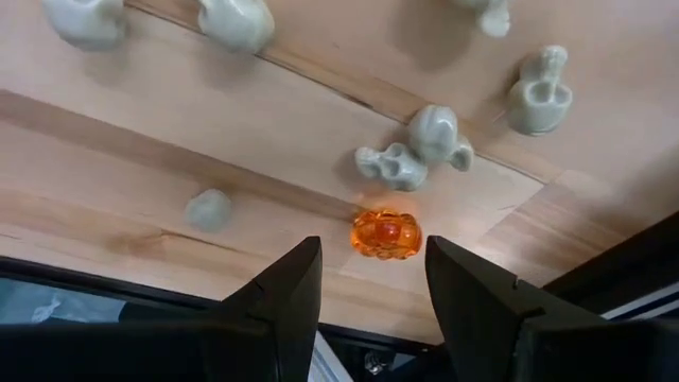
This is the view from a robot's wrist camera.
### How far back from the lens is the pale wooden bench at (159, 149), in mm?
About 97 mm from the camera.

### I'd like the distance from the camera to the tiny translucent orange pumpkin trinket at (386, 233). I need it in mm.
It's roughly 108 mm from the lens.

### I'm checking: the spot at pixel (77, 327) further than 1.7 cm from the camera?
yes

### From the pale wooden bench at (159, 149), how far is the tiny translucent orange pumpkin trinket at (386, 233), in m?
I get 0.07 m.

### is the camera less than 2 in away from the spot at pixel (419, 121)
no

